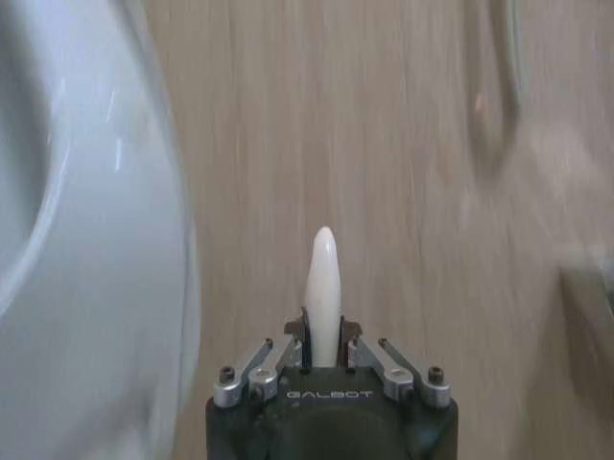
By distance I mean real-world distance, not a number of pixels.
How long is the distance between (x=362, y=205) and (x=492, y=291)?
17.5 cm

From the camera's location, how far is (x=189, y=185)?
0.488 meters

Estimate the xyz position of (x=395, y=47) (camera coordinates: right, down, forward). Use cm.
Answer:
(11.2, -18.6, 40.2)

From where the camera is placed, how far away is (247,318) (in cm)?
46.2

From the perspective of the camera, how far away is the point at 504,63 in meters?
0.400

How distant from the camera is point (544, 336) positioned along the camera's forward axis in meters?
0.356

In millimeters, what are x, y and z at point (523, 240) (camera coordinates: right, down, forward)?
(251, 2, 362)

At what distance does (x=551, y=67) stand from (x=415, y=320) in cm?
29.4

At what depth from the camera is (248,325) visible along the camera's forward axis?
46.2 centimetres

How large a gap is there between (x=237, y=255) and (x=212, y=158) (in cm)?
12.0

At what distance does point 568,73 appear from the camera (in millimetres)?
380

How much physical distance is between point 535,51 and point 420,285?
269 millimetres

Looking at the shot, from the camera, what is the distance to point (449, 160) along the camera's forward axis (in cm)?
38.3

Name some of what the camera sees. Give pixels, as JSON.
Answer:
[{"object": "toilet brush", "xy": [322, 288]}]

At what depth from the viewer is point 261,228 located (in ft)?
1.493
